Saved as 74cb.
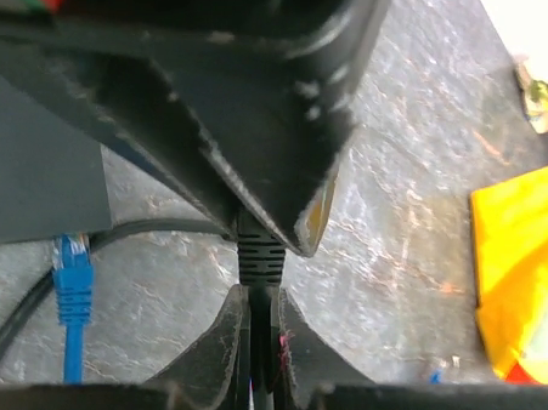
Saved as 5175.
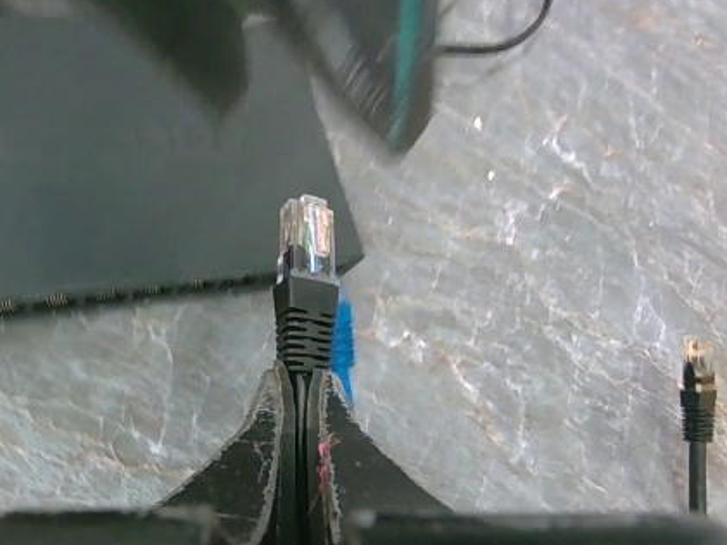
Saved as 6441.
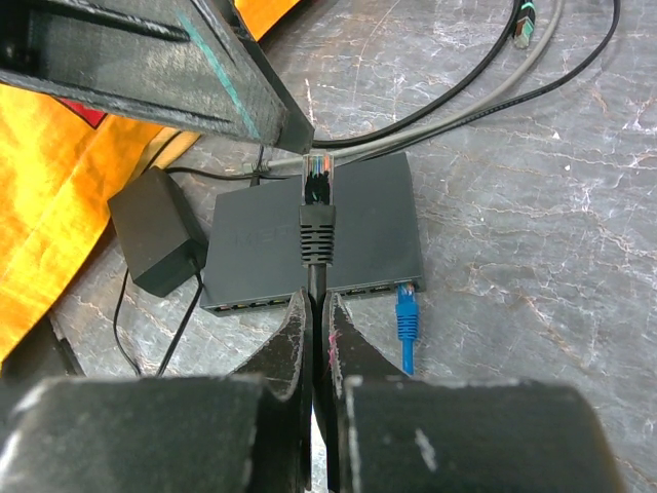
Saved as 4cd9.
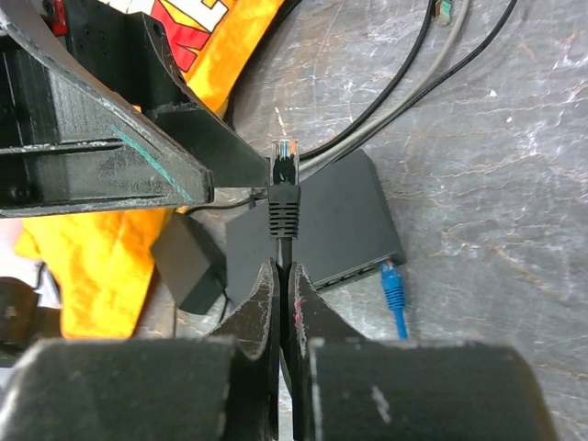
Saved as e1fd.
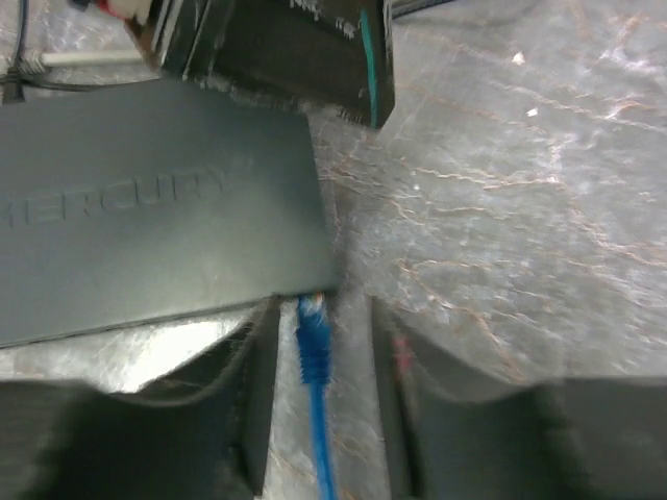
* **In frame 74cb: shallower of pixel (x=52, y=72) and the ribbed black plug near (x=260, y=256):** pixel (x=52, y=72)
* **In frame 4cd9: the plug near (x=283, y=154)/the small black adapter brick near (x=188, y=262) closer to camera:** plug
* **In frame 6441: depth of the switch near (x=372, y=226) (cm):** 27
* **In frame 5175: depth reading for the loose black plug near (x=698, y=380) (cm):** 29
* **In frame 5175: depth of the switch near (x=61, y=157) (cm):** 20
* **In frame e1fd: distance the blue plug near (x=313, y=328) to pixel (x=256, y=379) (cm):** 7
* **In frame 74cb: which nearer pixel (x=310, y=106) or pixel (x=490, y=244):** pixel (x=310, y=106)
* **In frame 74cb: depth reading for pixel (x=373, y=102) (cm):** 35
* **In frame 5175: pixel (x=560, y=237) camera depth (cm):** 33
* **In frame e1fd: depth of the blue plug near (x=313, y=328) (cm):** 16
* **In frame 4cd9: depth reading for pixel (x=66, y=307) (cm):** 40
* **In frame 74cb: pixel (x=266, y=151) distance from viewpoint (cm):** 6
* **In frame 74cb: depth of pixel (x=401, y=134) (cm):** 37
